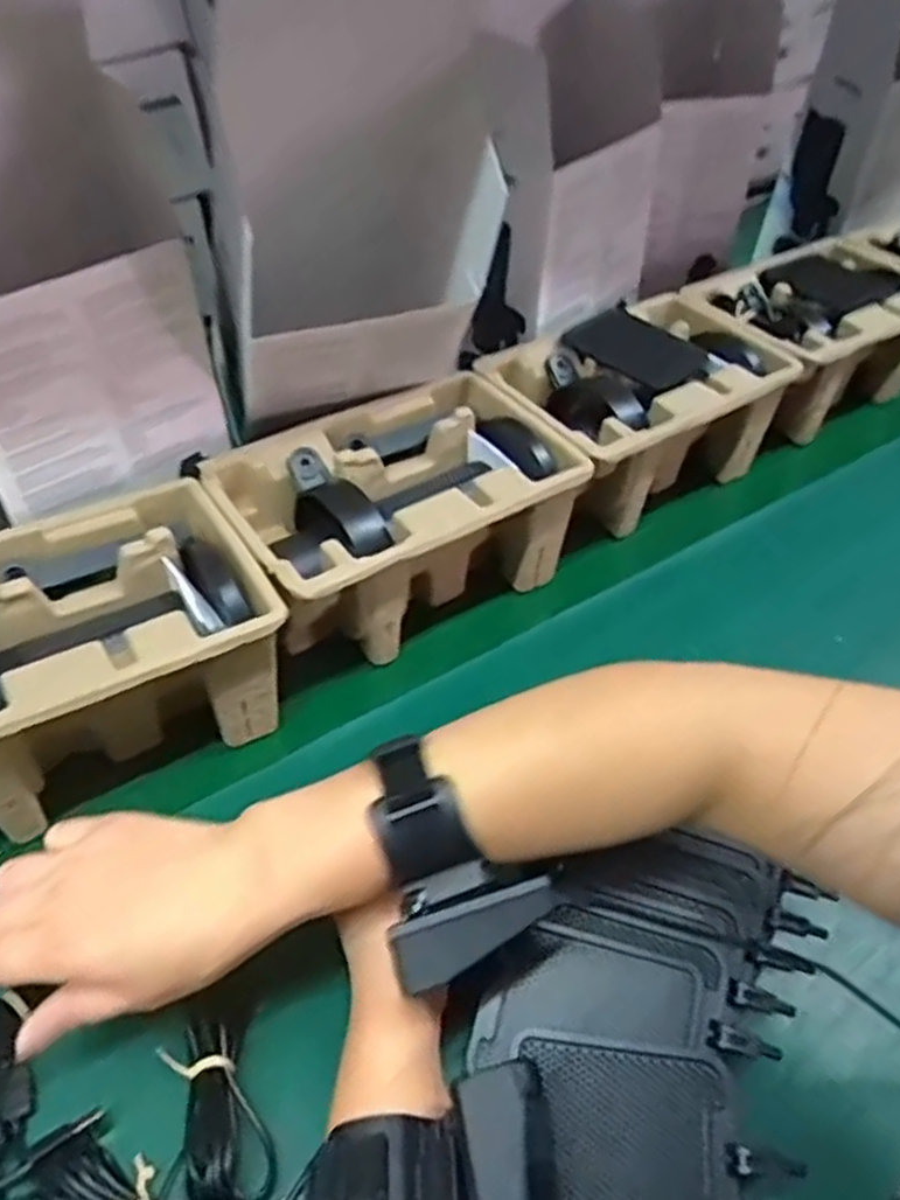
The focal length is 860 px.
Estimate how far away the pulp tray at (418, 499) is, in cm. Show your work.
Edge pixels: (265, 572), (559, 424)
Real span ≈ 23.0 cm
Apparent span = √((559 - 265)² + (572 - 424)²) = 329 px
Distance = focal length · real span / apparent span = 860 · 23.0 / 329 = 60.1 cm
